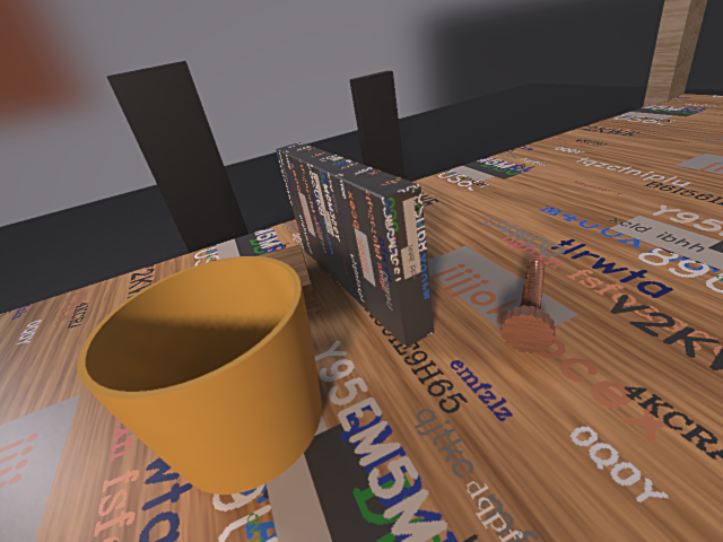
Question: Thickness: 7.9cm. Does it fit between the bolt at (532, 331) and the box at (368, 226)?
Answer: No

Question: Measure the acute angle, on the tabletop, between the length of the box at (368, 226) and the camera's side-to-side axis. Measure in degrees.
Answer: 61 deg

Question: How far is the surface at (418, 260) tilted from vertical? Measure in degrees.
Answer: 0 deg

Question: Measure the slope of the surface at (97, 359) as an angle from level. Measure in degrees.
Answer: 87 deg

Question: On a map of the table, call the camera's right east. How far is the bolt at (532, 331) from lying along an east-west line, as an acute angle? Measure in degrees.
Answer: 65 deg

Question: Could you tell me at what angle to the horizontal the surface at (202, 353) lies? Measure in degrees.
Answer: 83 deg

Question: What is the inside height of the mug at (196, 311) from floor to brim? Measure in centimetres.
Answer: 7.4cm

